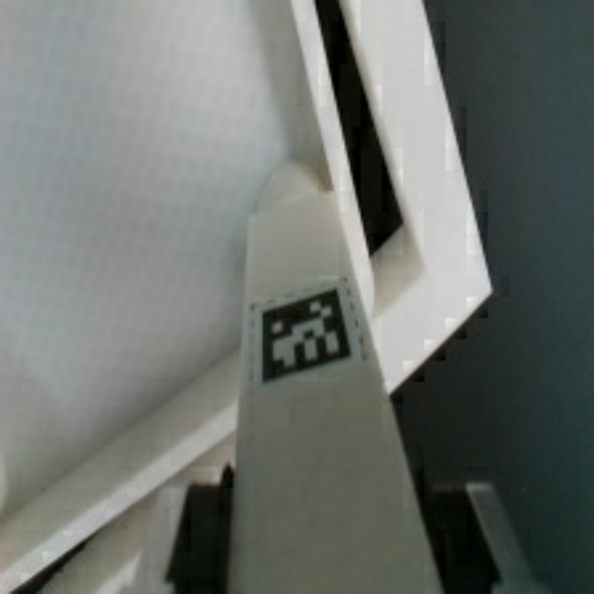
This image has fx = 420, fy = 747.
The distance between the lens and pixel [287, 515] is 2.8 inches.
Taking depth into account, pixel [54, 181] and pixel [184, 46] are 2.4 inches apart.
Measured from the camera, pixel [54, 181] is 6.5 inches away.
